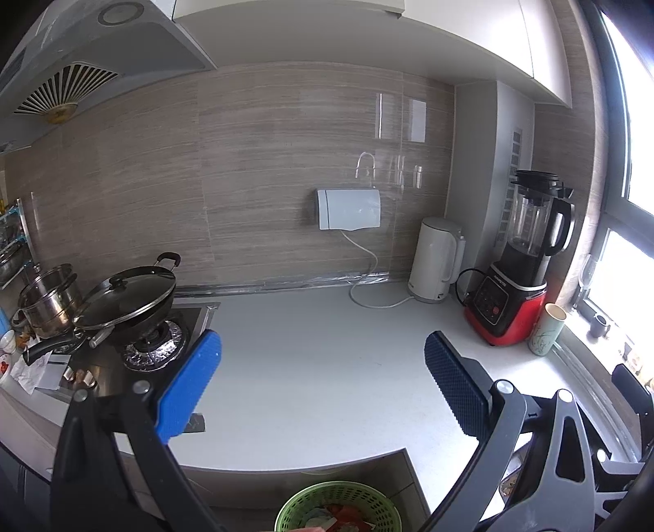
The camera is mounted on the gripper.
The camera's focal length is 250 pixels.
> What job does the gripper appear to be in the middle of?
Some kind of kitchen chore
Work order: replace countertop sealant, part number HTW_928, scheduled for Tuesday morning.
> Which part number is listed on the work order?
HTW_928
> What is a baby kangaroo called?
A joey
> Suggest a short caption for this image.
Wide-angle view of a tidy kitchen corner
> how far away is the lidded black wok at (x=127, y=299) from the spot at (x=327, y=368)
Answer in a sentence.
The segment joining the spot at (x=327, y=368) and the lidded black wok at (x=127, y=299) has a length of 48.9 cm.
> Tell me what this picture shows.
A gripper's jaws reach into a home kitchen with a pale curved worktop, a gas hob with pans, and a few appliances by a window.
